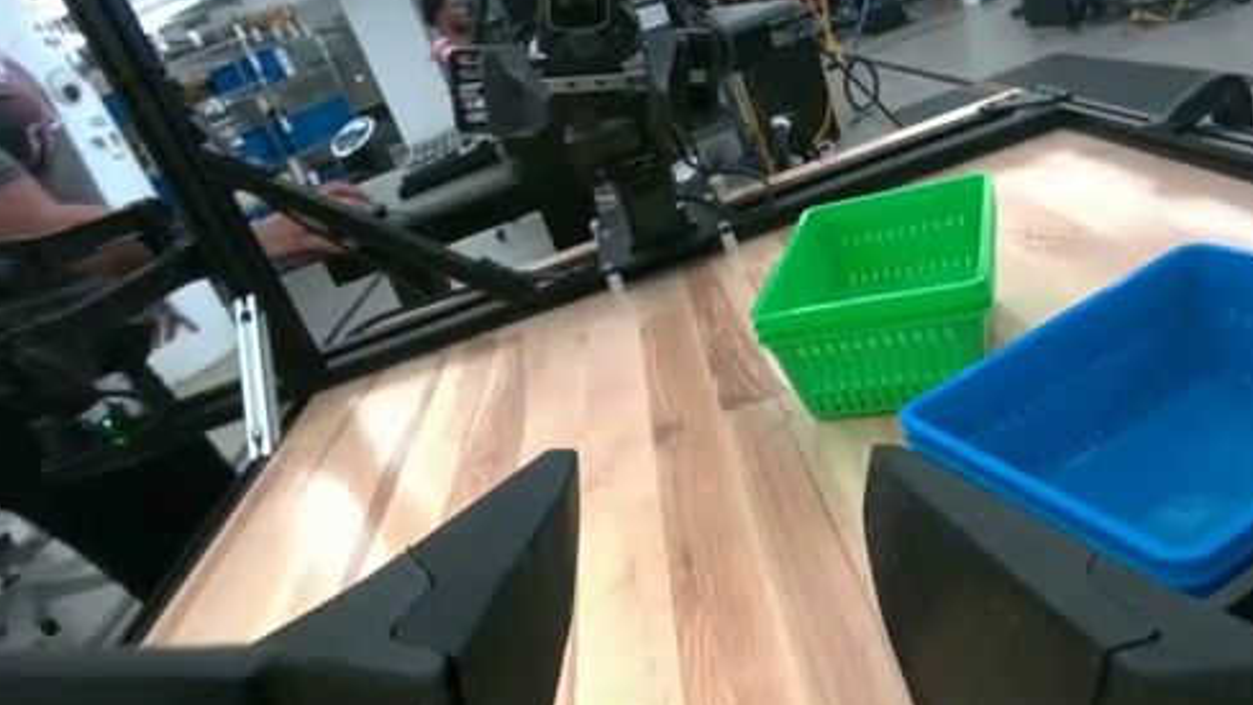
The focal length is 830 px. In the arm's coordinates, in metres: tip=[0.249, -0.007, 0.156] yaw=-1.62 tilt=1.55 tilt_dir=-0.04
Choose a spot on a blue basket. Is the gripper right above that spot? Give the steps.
Blue basket: at (1218, 393)
Where the gripper would land: below the image
Gap right in the image ~ 0.182 m
Gap up in the image ~ 0.209 m
Image right, in the arm's axes = (cos(yaw), sin(yaw)) = (cos(-1.62), sin(-1.62)) = (-0.049, -0.999)
Image up, in the arm's axes = (-sin(yaw), cos(yaw)) = (0.999, -0.049)
Move = gap right * image right + gap up * image up = 0.182 * (-0.049, -0.999) + 0.209 * (0.999, -0.049) = (0.200, -0.192) m
Target = tip + move = (0.249, -0.007) + (0.200, -0.192) = (0.449, -0.199) m
Distance to move = sqrt(0.200**2 + (-0.192)**2) = 0.277 m
Lined up (within 0.02 m)? 0.277 >= 0.02, so no
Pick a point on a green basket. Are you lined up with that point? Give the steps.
Green basket: at (867, 365)
Where the gripper would land: below the image
Gap right in the image ~ 0.059 m
Gap up in the image ~ 0.286 m
Image right, in the arm's axes = (cos(yaw), sin(yaw)) = (cos(-1.62), sin(-1.62)) = (-0.049, -0.999)
Image up, in the arm's axes = (-sin(yaw), cos(yaw)) = (0.999, -0.049)
Move = gap right * image right + gap up * image up = 0.059 * (-0.049, -0.999) + 0.286 * (0.999, -0.049) = (0.283, -0.073) m
Target = tip + move = (0.249, -0.007) + (0.283, -0.073) = (0.532, -0.080) m
Distance to move = sqrt(0.283**2 + (-0.073)**2) = 0.292 m
Lined up (within 0.02 m)? 0.292 >= 0.02, so no
